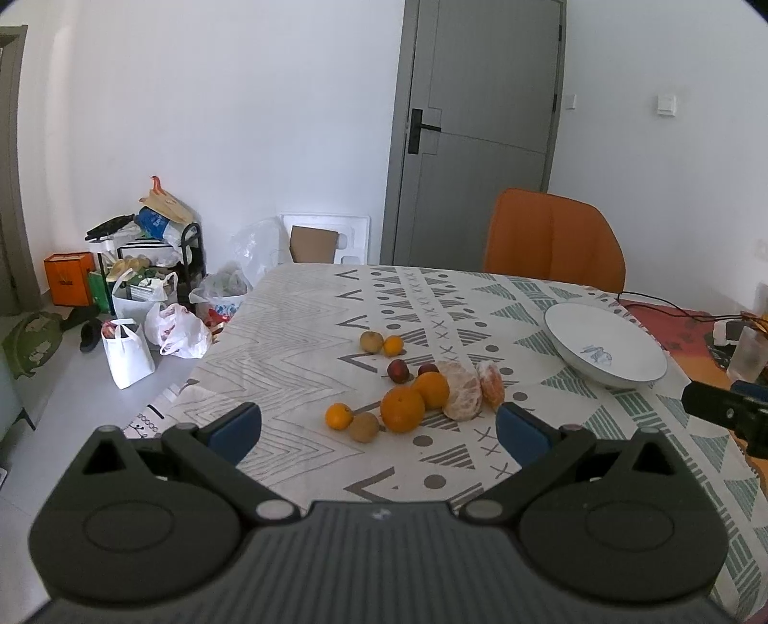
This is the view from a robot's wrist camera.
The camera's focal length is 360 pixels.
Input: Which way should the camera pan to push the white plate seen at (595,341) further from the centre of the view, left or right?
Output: left
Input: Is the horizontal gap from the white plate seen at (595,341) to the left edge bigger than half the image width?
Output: yes
